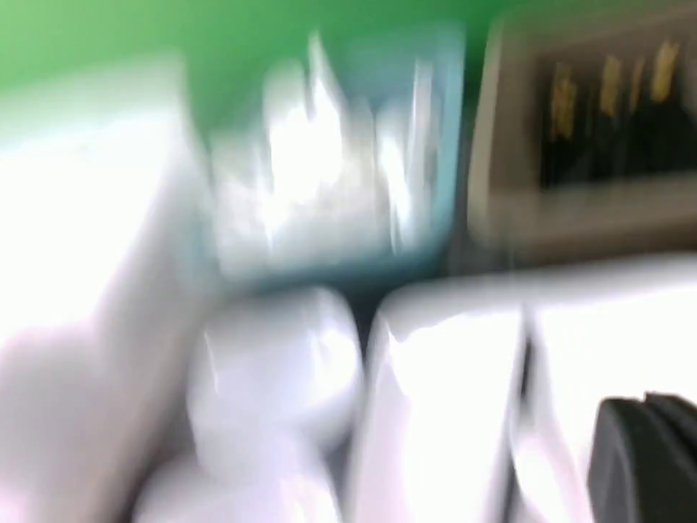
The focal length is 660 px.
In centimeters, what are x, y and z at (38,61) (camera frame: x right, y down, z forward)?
(-32.0, -20.7, 71.7)

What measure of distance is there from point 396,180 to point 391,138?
0.216 ft

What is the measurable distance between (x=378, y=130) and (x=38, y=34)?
1.176 ft

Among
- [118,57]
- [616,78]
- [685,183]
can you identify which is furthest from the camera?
[118,57]

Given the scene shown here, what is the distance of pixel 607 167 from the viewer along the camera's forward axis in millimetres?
547

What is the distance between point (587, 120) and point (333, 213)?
253 millimetres

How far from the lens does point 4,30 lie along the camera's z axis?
697mm

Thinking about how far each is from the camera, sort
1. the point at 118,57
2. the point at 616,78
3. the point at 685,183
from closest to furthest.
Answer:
the point at 685,183 → the point at 616,78 → the point at 118,57

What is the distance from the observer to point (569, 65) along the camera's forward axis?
23.78 inches

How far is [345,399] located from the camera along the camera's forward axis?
0.480m

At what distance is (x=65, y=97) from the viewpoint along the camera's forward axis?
0.743 m

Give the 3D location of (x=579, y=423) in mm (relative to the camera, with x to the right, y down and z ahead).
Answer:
(141, 99, 391)

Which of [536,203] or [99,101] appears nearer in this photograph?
[536,203]

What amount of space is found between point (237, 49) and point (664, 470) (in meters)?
0.656

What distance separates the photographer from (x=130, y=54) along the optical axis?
2.285 feet

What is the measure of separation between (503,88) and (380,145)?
12.4 centimetres

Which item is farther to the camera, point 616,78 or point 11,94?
point 11,94

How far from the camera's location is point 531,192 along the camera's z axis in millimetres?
550

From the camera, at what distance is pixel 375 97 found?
66.2cm

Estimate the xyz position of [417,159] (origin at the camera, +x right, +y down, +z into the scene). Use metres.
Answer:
(0.061, -0.090, 0.578)

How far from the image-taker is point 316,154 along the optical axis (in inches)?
25.29

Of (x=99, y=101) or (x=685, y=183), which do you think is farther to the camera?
(x=99, y=101)

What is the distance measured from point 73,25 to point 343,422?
48.6cm
